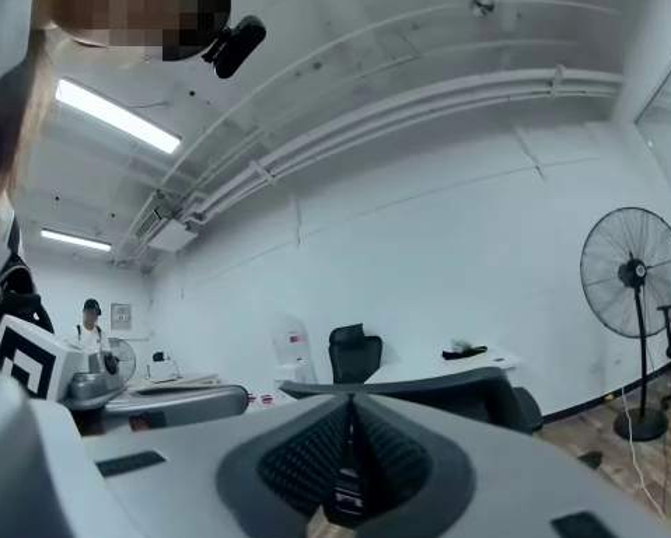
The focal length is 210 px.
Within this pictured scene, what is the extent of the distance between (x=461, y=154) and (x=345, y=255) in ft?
5.020

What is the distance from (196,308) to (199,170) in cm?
202.8

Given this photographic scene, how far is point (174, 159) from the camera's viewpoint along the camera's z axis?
2.280 meters

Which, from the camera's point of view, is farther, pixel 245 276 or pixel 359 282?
pixel 245 276

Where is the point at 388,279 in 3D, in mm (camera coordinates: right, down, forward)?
(464, 89, 1795)

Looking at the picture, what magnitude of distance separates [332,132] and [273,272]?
1565 mm

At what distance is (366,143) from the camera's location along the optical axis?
222.9cm

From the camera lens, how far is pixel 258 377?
7.130 ft

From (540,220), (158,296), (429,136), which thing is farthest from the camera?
(158,296)

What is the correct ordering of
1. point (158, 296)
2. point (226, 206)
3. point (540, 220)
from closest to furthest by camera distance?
point (540, 220), point (226, 206), point (158, 296)

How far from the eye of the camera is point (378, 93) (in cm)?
219.9

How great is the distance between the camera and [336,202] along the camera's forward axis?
2203mm

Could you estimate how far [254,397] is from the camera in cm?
208.9

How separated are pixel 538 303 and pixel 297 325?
2.121m

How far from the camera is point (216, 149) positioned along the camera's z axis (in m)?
2.469

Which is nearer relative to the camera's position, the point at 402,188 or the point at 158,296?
the point at 402,188

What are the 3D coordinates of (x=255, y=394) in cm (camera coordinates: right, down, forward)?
(-95.4, 143.6, 214.7)

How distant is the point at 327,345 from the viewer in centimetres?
191.1

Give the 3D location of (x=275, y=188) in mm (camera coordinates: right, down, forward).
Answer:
(-792, -1056, 2668)

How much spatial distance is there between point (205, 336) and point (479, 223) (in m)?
3.579

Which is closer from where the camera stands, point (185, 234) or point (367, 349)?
point (367, 349)

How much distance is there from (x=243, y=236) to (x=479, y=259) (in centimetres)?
273.2

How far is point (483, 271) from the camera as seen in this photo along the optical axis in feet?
4.797
